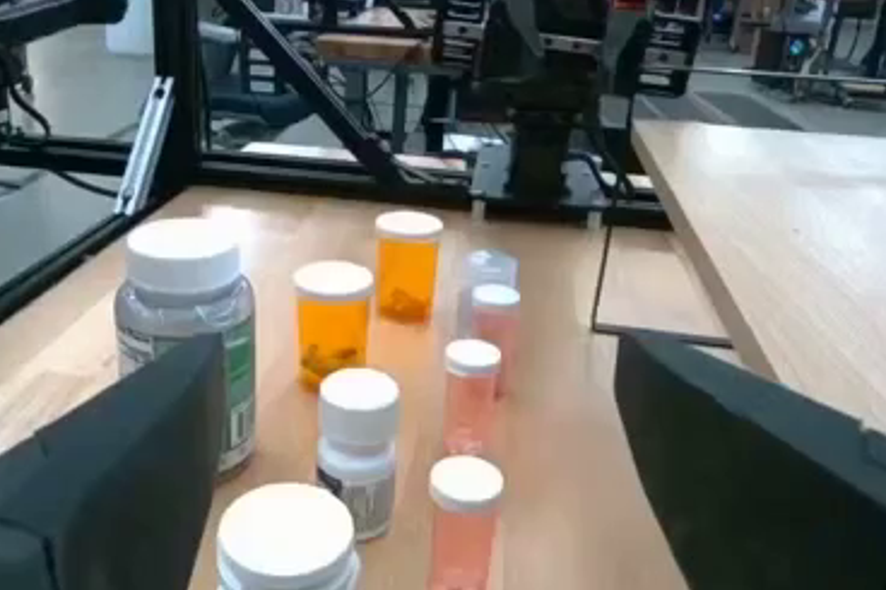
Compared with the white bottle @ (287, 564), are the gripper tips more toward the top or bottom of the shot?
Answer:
The gripper tips are nearer the top of the shot than the white bottle @ (287, 564).
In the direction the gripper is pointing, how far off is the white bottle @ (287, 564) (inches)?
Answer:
2.6 inches or so.
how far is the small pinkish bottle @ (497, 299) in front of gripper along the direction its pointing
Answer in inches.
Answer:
Around 11.4 inches to go.
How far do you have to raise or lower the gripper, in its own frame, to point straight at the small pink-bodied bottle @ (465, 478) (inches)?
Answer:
It's 4.7 inches down in the gripper's frame.
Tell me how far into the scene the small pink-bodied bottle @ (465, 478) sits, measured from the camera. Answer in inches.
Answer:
It's about 10.8 inches away.
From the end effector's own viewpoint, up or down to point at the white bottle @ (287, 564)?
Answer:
Go down.
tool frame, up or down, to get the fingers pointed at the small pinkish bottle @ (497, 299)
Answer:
The gripper should go down.
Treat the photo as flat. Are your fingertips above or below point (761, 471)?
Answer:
In the photo, the fingertips are above point (761, 471).
